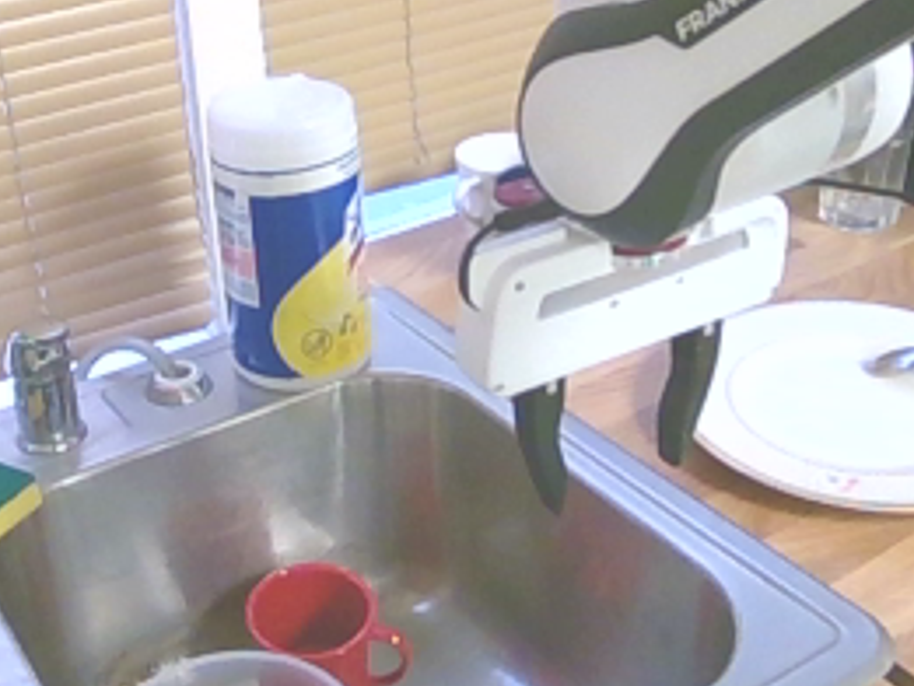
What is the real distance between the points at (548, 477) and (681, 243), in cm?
15.5
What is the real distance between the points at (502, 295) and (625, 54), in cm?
18.7
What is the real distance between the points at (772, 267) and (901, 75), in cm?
20.3
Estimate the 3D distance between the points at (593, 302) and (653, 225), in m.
0.170
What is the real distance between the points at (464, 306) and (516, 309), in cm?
3.1
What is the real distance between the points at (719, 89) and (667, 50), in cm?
2.6
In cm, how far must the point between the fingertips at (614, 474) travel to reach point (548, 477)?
5.4
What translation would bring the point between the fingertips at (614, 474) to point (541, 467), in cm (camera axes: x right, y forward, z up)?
-4.6, -2.9, 1.0
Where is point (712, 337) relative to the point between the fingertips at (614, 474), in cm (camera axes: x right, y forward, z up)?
5.2, -1.7, 8.1
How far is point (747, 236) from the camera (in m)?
0.753
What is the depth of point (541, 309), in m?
0.696
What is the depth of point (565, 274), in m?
0.693
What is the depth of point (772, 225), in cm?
75.0
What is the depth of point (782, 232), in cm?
75.3
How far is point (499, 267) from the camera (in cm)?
68.0
